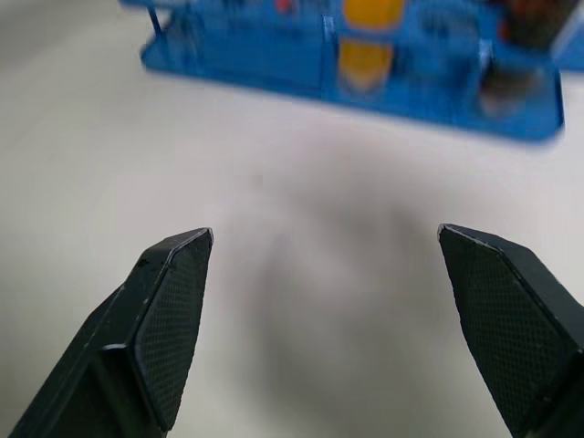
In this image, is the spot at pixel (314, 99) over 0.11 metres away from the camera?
Yes.
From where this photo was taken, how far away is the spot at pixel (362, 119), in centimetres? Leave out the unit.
20.0
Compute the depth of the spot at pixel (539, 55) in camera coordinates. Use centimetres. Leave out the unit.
16.5
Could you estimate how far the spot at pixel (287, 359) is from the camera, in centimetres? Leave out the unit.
12.5
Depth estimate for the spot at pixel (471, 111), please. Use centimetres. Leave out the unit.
19.2
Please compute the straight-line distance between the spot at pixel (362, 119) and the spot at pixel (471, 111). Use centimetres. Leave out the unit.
5.7
